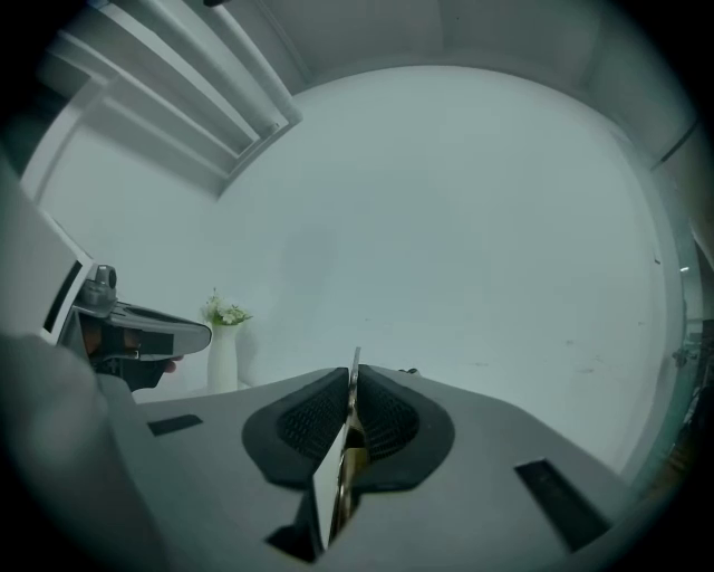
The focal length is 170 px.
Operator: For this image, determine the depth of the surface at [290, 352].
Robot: That's 18.7 in.
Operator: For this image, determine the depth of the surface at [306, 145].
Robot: That's 25.0 in.
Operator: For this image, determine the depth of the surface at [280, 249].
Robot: That's 21.8 in.
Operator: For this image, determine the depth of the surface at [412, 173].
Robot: That's 17.8 in.
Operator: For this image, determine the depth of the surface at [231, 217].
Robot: That's 28.0 in.
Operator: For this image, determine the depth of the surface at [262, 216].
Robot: That's 24.5 in.
